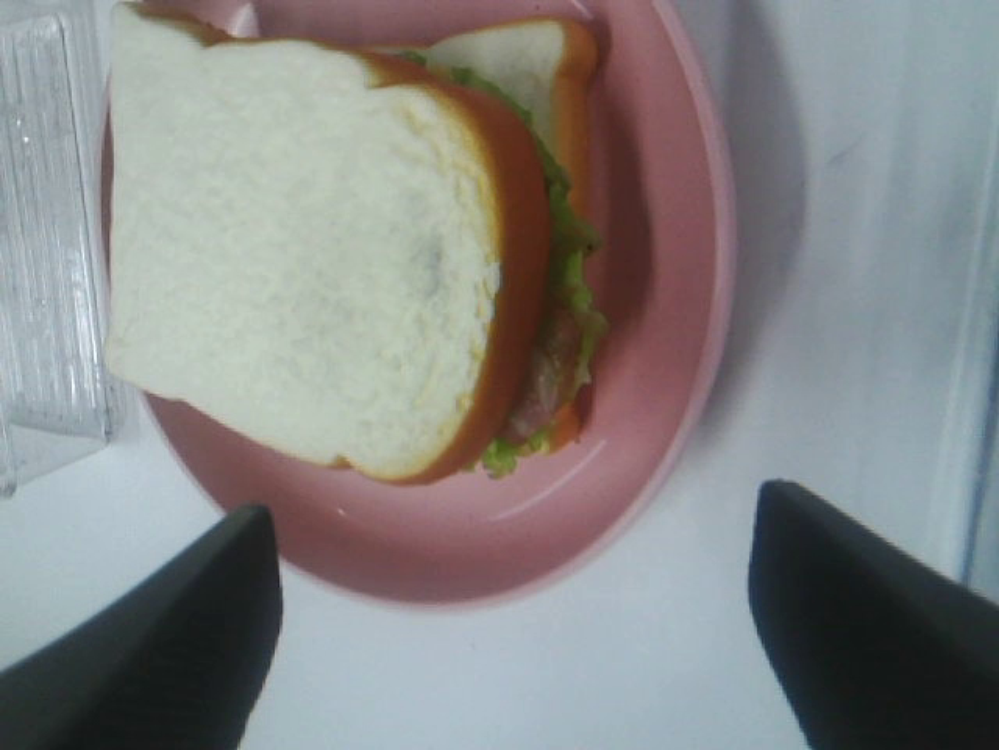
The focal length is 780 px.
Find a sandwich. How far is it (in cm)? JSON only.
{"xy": [297, 250], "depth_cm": 18.7}
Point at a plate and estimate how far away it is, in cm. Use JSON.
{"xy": [656, 314], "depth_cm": 19.7}
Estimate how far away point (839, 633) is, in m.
0.093
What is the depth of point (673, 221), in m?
0.187
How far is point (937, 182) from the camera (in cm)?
17.2
